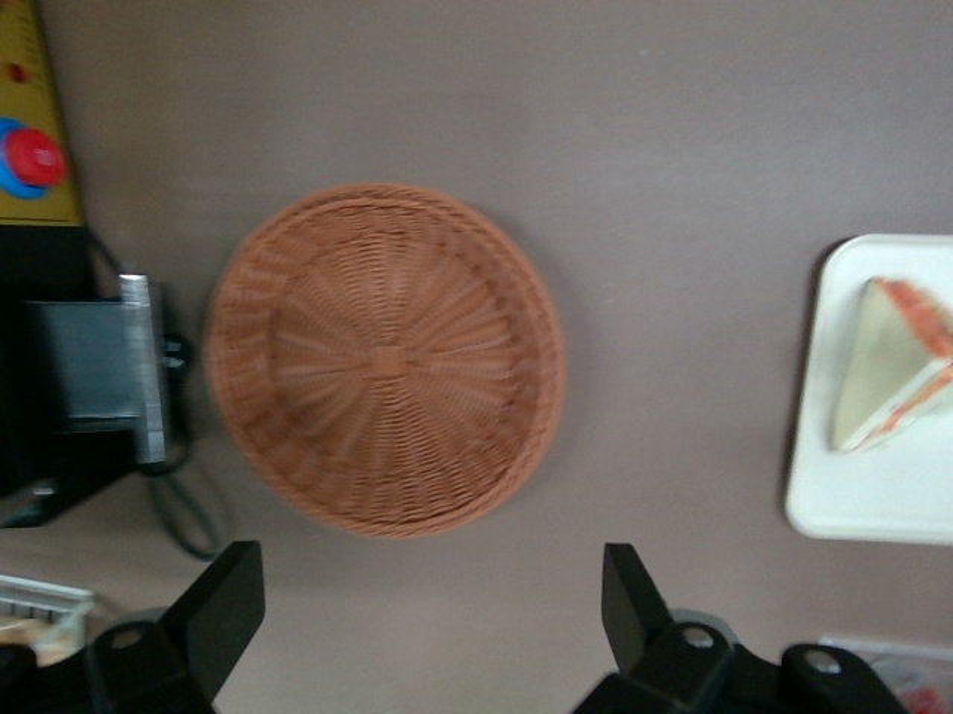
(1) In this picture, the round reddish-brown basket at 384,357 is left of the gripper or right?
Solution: left
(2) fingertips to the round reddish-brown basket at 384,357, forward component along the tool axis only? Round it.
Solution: about 35 cm
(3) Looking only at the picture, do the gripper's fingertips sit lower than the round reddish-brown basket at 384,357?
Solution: yes
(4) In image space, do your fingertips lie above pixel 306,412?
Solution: no
